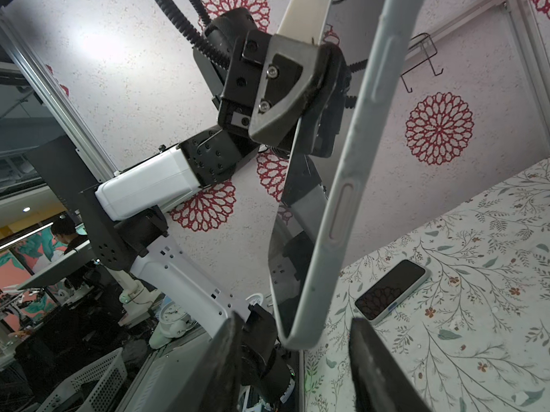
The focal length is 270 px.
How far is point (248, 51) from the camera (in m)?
0.192
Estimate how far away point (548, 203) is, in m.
0.515
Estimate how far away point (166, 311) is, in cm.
93.7
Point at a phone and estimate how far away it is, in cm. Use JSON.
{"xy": [401, 280], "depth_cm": 54.0}
